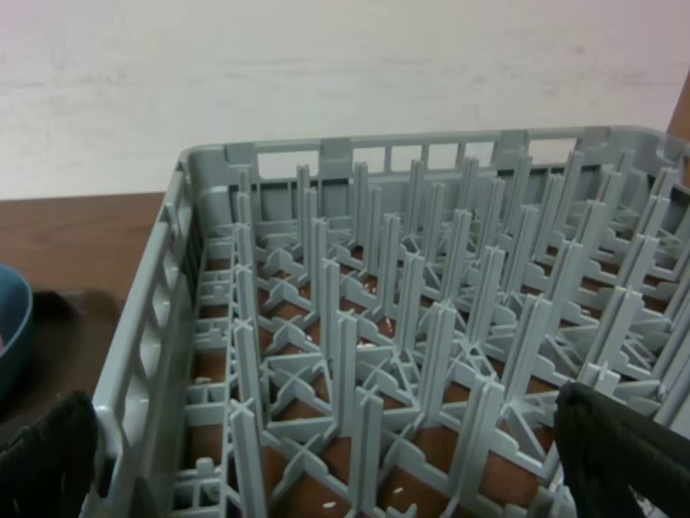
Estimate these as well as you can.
| the surface at (351,207) depth estimate | 19.0 inches |
| lens-to-surface at (680,327) distance | 12.1 inches |
| the surface at (396,348) camera depth | 12.8 inches |
| distance the surface at (680,327) to the surface at (502,310) | 4.2 inches |
| lens-to-surface at (496,392) distance | 8.0 inches |
| the surface at (595,104) distance to camera | 24.3 inches |
